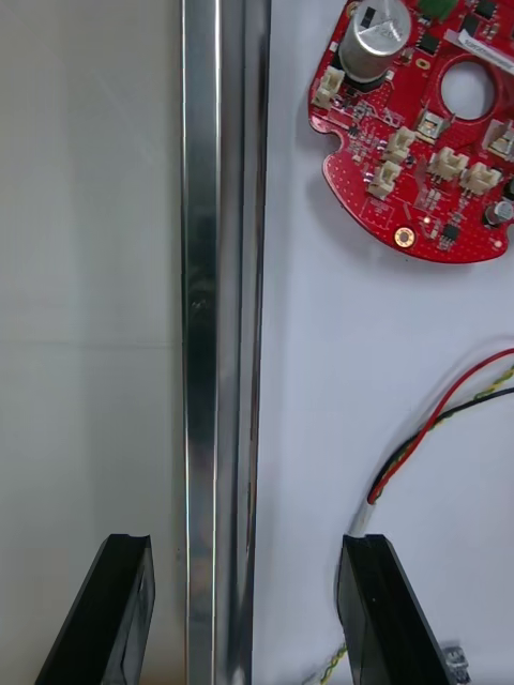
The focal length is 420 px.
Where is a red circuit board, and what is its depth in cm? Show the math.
Pixel: (363, 130)
Edges: (317, 131), (487, 131)
Apparent size = 487 - 317 = 170 px
Real size ≈ 5.3 cm
Depth = focal length * real size / apparent size = 420 * 5.3 / 170 = 13.1 cm
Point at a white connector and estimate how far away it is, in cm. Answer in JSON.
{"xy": [444, 163], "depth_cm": 12.5}
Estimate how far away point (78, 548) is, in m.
0.184
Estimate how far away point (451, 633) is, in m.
0.192
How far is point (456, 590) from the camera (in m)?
0.186
